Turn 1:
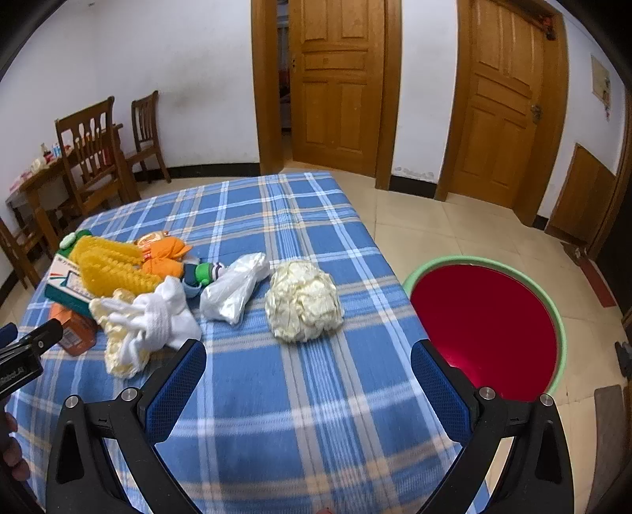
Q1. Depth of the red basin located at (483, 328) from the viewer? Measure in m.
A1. approx. 0.331 metres

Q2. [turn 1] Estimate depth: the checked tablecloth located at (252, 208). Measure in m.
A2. approx. 0.331 metres

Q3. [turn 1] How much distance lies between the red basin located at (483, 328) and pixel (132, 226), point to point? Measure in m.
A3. approx. 0.612 metres

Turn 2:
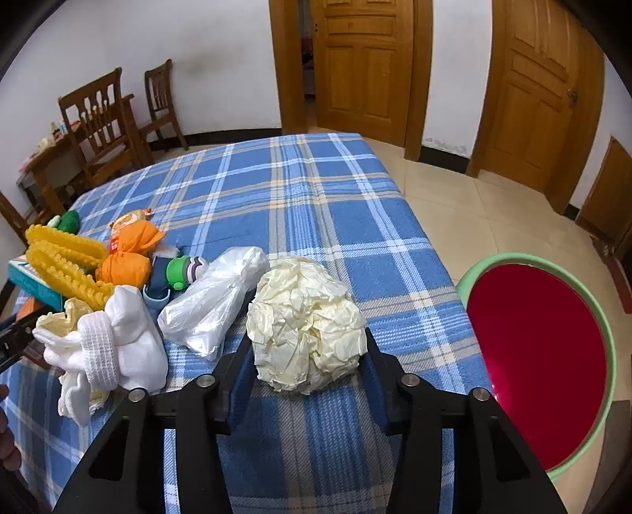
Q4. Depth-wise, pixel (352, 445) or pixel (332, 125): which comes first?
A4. pixel (352, 445)

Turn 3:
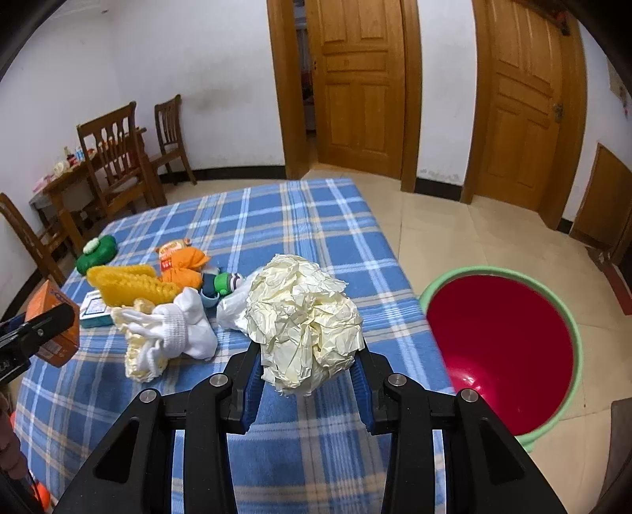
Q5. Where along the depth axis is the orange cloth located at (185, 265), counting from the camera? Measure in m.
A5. approx. 0.230 metres

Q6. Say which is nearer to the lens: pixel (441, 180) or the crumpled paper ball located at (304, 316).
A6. the crumpled paper ball located at (304, 316)

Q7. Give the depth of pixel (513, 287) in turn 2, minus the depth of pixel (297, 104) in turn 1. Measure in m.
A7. -1.462 metres

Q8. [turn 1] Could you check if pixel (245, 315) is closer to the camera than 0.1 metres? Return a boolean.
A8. false

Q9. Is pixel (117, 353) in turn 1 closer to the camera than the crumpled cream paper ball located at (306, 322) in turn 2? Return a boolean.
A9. false

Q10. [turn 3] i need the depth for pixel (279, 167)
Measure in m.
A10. approx. 1.795 metres

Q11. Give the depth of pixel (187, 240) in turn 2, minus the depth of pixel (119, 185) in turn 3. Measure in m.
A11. -0.819 metres

